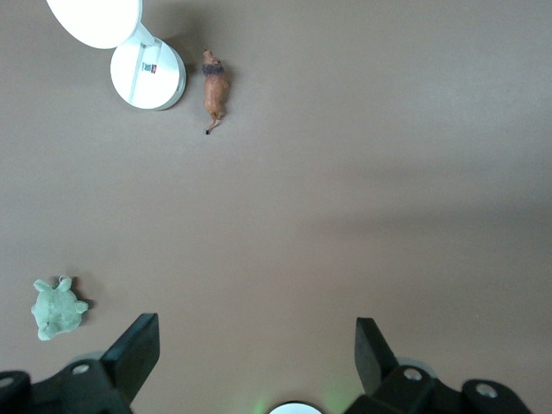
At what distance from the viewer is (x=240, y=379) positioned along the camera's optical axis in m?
0.707

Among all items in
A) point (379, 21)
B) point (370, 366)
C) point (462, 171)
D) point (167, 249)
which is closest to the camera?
point (370, 366)

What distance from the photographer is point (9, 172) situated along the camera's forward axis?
2.077 feet

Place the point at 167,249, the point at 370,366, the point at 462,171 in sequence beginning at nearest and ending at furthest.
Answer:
the point at 370,366 → the point at 462,171 → the point at 167,249

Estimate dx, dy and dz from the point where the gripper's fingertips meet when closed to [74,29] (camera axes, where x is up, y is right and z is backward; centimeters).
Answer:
(27.9, -23.4, -23.3)

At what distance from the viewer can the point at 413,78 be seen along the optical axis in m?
0.567

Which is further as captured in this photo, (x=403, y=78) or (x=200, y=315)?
(x=200, y=315)

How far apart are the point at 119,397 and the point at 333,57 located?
0.586 meters

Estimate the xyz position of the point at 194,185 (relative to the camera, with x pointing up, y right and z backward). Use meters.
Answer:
(0.046, -0.157, -0.623)

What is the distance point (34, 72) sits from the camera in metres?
0.593

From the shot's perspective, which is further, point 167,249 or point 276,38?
point 167,249

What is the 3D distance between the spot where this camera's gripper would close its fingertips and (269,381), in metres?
0.619

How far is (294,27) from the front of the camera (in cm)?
55.9

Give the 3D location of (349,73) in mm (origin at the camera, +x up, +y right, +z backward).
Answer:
(234, 121, -569)

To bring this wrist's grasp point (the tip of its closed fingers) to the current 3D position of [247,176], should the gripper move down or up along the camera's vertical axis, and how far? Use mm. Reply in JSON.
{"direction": "up", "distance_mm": 125}

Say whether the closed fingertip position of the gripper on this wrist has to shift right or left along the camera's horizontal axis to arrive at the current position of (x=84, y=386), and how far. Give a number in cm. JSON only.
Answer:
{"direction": "left", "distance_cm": 4.6}

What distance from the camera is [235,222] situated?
634 millimetres

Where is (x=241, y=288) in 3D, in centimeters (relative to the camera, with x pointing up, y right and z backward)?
(-15.4, -7.5, -66.3)

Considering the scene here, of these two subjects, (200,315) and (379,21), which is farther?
(200,315)

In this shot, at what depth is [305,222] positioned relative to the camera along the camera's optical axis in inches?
24.74

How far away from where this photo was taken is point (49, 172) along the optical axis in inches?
24.80

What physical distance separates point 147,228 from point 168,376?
33.1 centimetres

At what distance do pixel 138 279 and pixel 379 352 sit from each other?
64.1 cm

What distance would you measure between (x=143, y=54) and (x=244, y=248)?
0.381 meters

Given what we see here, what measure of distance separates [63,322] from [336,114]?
651 millimetres

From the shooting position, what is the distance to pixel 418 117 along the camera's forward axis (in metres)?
0.579

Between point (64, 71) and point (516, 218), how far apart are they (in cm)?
86.1
